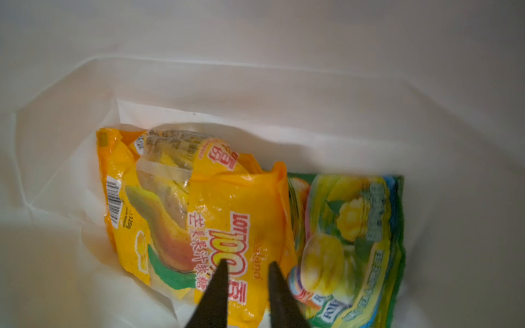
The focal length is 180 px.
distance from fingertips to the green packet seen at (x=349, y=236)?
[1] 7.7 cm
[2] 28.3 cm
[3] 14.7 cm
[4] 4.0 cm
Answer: [1] 7.7 cm
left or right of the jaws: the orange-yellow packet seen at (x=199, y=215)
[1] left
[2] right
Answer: [1] left
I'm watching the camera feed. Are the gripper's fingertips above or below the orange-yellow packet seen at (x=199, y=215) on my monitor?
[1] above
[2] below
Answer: [2] below
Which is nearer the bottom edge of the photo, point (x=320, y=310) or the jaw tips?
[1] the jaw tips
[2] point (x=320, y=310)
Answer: [2] point (x=320, y=310)
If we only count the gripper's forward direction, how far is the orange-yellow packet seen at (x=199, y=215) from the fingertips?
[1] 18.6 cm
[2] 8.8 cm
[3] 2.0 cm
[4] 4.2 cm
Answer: [4] 4.2 cm
